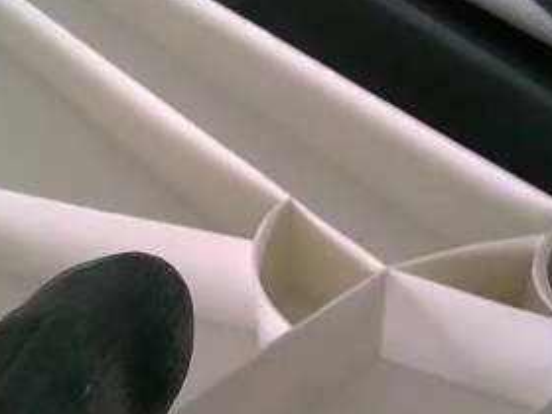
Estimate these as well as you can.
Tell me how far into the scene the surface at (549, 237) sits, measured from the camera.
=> 19.5 centimetres.
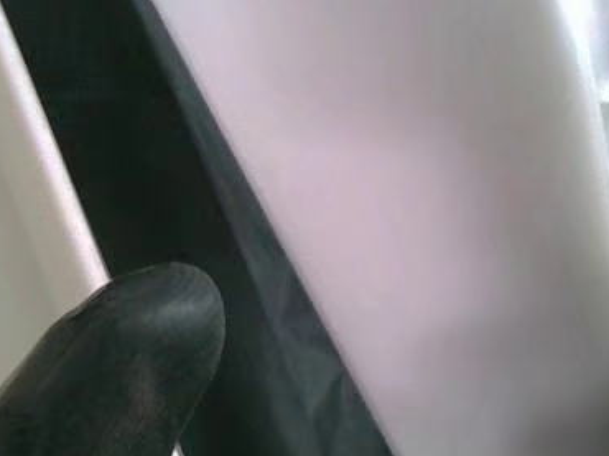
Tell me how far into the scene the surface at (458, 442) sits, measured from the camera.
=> 8.3 centimetres.
